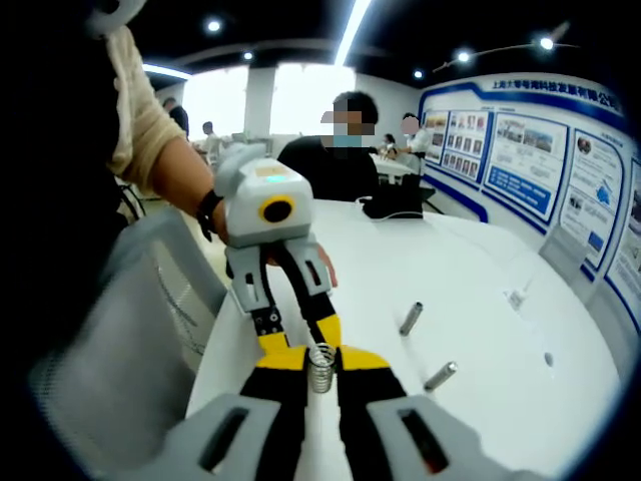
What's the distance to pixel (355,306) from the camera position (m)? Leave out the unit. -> 0.313
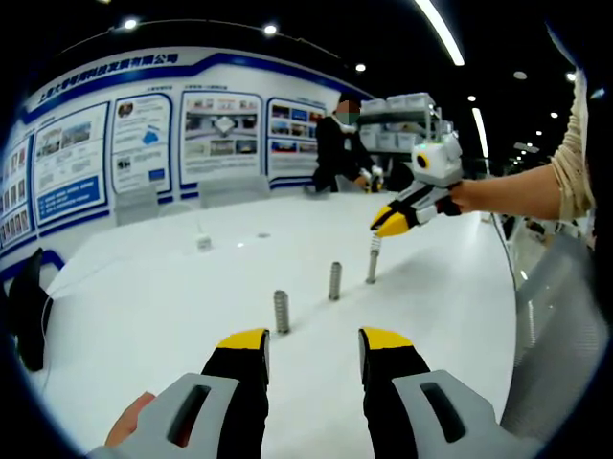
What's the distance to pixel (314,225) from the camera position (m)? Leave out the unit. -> 0.649
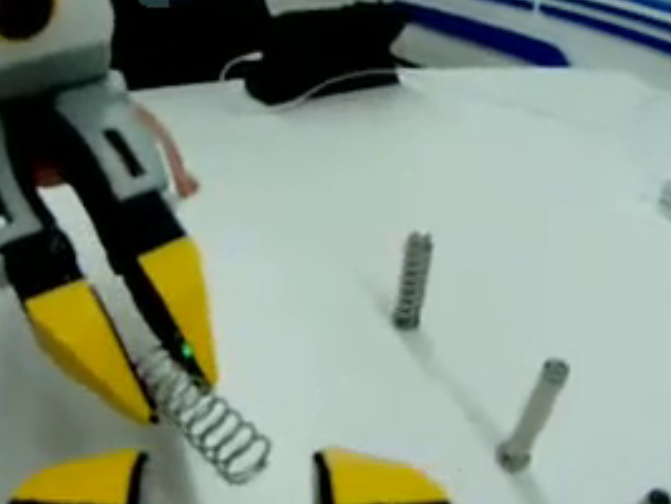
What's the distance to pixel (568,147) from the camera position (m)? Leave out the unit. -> 0.568
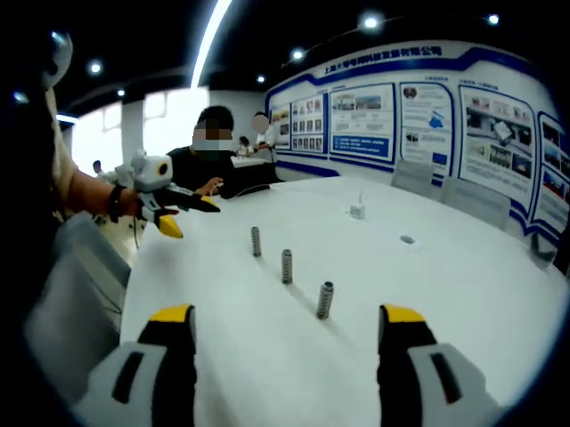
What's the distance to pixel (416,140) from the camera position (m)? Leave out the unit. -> 1.581
